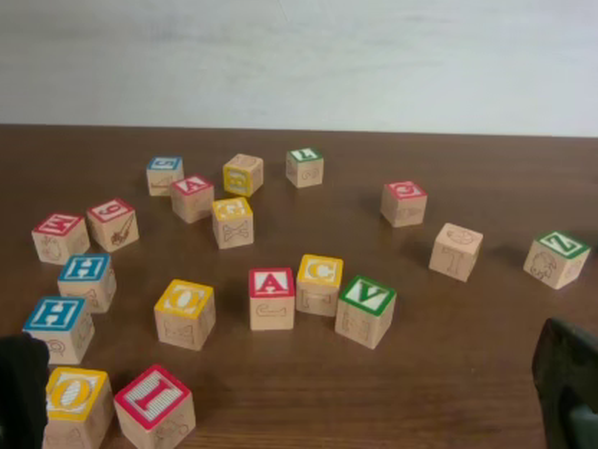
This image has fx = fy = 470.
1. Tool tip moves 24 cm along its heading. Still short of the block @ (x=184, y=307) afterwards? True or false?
False.
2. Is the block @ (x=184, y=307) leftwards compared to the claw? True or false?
True.
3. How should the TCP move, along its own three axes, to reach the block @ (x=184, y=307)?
Left: 5.8 cm, down: 12.6 cm and forward: 16.5 cm.
